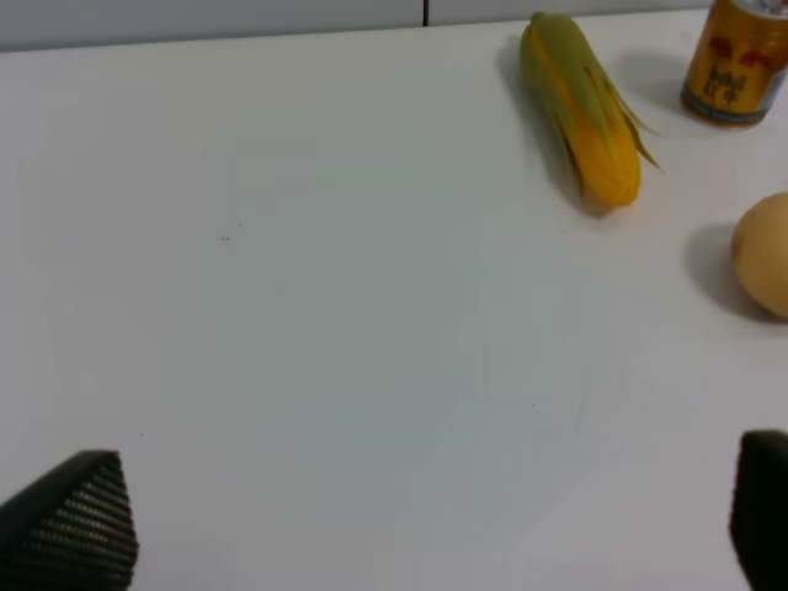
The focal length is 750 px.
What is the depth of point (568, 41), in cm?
53.5
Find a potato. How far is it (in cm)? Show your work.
Location: (766, 256)
Endpoints: (759, 202), (759, 304)
Span in the image = 304 - 202 = 102 px
Real span: about 6.2 cm
Distance = focal length * real span / span in the image = 750 * 6.2 / 102 = 45.6 cm
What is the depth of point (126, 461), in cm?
38.3
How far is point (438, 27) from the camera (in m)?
0.630
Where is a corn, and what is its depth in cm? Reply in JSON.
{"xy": [581, 105], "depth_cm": 50.4}
